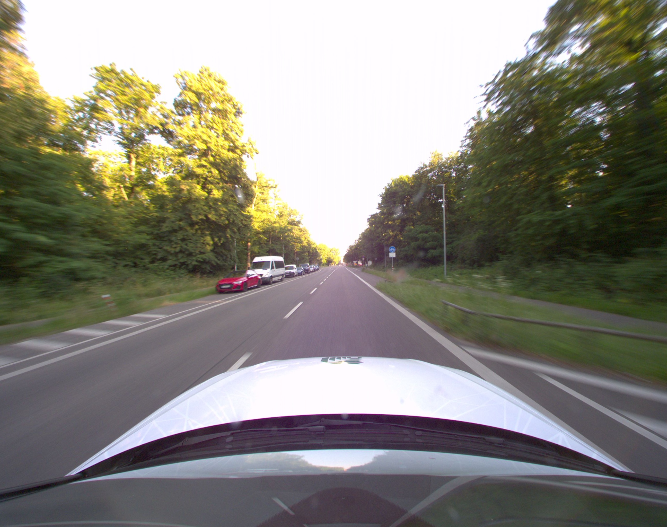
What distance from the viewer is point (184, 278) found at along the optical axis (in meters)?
19.5

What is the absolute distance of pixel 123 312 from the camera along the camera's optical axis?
931 centimetres

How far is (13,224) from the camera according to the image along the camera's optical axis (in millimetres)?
10603

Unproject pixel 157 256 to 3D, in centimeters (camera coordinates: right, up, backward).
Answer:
(-1469, 45, -2032)

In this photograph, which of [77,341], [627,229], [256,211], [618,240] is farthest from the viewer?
[256,211]

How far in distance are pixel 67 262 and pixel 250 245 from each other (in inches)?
1065

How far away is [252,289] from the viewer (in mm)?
16094

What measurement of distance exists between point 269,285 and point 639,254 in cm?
1899

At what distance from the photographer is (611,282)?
9.13m

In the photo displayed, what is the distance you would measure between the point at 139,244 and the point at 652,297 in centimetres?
3045

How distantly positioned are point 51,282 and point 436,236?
30.8 meters

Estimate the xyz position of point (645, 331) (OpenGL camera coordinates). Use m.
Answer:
(5.76, -1.28, -4.68)

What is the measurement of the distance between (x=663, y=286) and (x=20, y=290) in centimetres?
2340

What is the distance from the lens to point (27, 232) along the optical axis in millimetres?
11096

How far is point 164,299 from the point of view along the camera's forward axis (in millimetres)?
12272

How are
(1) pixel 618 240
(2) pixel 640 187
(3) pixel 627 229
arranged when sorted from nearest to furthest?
(2) pixel 640 187 < (3) pixel 627 229 < (1) pixel 618 240

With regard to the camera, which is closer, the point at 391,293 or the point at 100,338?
the point at 100,338

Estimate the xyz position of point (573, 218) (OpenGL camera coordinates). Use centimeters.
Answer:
(1047, 192, -1108)

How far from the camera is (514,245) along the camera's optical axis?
17.1 meters

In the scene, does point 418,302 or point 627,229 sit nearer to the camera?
point 418,302

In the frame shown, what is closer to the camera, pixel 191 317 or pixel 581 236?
pixel 191 317

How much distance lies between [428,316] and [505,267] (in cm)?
1179

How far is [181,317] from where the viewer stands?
25.6ft
